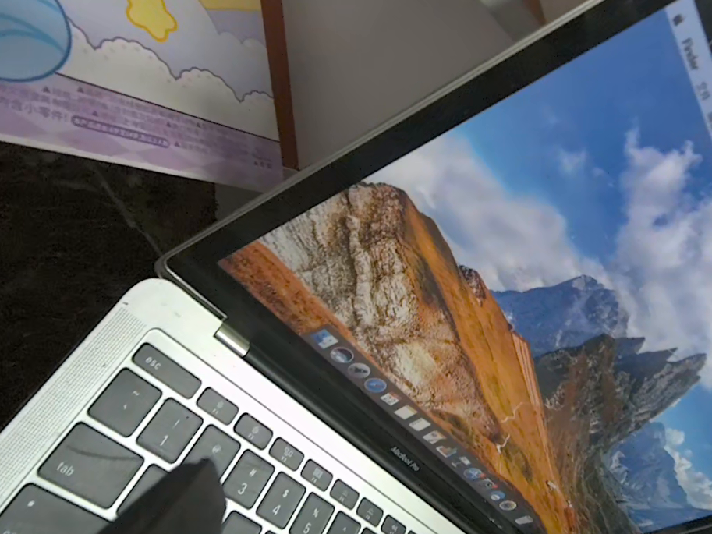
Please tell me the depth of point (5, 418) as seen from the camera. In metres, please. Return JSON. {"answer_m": 0.263}
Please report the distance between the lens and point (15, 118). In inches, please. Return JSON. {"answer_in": 6.2}
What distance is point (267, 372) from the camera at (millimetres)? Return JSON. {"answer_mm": 237}
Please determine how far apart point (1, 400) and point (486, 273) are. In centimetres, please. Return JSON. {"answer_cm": 20.6}
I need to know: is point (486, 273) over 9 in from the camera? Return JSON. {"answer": false}
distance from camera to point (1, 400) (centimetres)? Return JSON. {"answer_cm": 26.3}
